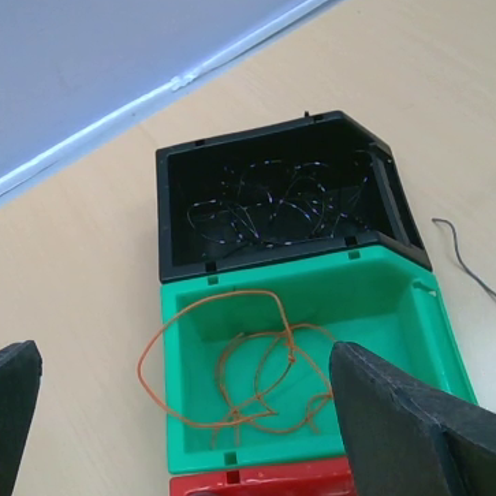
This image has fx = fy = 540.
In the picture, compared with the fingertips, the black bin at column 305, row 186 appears higher.
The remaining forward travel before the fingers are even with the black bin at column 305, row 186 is 9.9 inches.
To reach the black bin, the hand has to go right.
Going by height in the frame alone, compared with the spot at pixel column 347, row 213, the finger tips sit lower.
